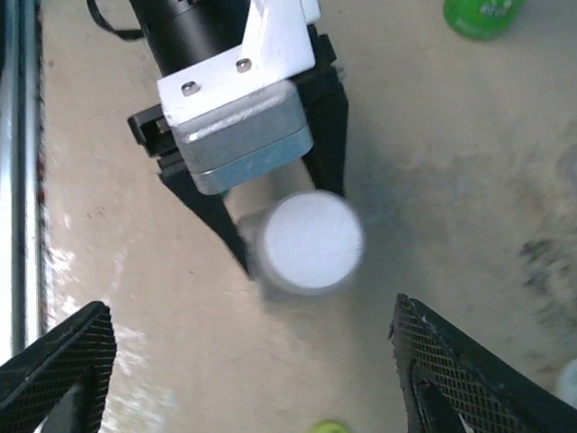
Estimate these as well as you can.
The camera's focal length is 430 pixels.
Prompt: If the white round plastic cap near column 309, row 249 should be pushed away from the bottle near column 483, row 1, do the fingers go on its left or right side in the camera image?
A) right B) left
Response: A

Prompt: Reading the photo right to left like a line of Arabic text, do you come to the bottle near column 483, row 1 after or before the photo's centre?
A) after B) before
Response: B

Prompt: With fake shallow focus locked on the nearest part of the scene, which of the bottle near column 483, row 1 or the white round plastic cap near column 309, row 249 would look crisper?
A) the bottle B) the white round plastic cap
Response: B

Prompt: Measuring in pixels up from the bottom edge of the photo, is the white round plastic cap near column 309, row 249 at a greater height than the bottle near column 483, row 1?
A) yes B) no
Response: B

